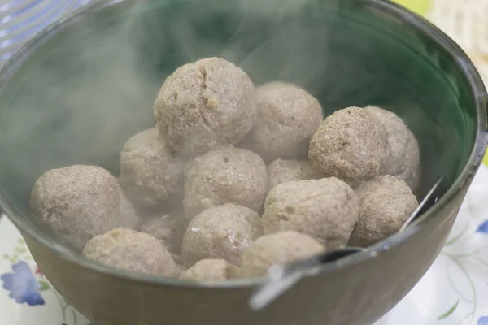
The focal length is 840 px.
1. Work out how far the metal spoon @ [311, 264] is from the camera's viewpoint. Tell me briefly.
17.1 in, roughly.
